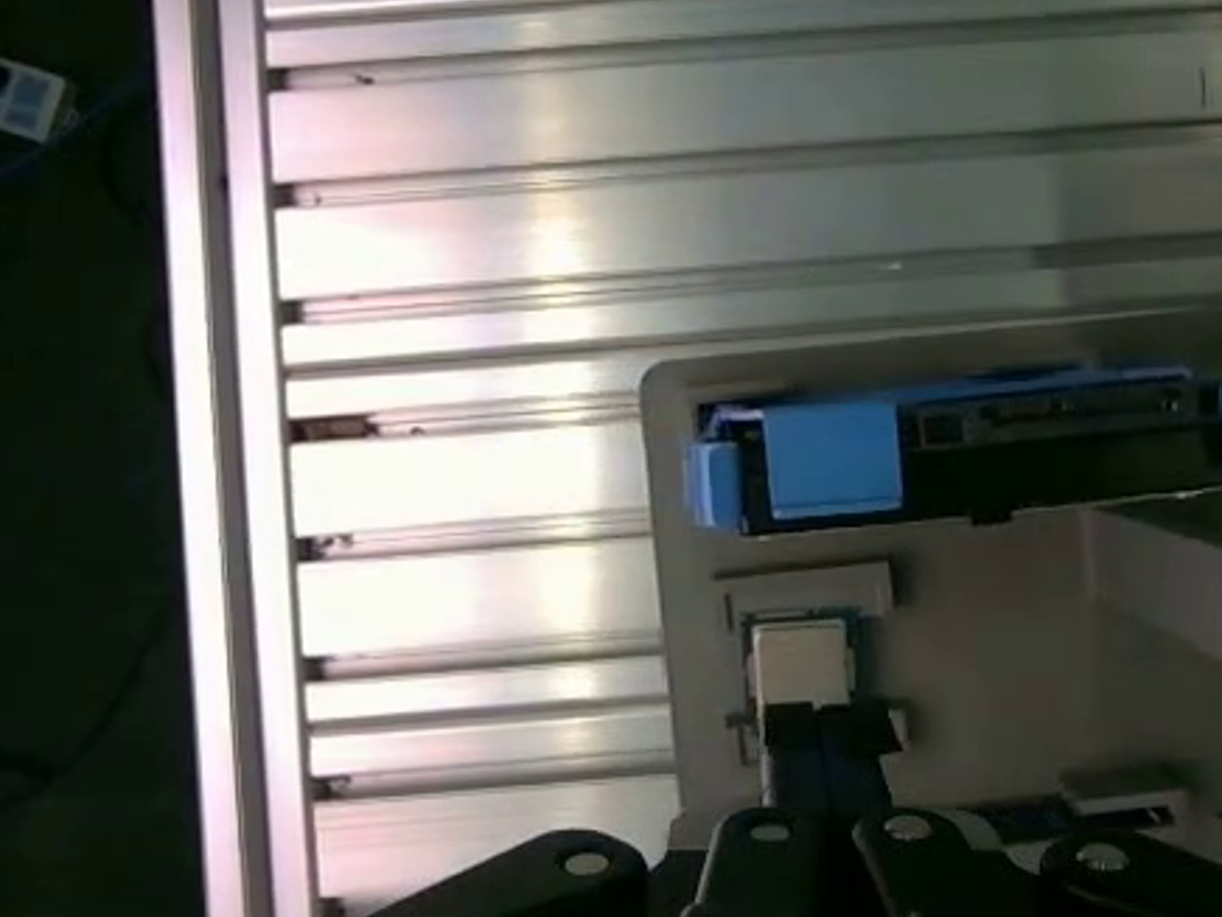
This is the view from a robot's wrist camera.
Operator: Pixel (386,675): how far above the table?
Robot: Measured up from the table, pixel (386,675) is at 0.0 cm.
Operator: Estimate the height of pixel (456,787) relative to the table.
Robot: Pixel (456,787) is 0.0 cm above the table.
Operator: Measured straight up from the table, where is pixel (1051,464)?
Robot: Relative to the table, the height of pixel (1051,464) is 15.6 cm.
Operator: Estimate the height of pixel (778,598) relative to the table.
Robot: Relative to the table, the height of pixel (778,598) is 1.6 cm.
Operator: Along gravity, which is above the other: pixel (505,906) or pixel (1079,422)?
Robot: The one that's higher is pixel (505,906).
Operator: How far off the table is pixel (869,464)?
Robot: Measured up from the table, pixel (869,464) is at 16.0 cm.
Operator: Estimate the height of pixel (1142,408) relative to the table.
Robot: Measured up from the table, pixel (1142,408) is at 15.5 cm.
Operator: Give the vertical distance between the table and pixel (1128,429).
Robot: Measured up from the table, pixel (1128,429) is at 15.5 cm.
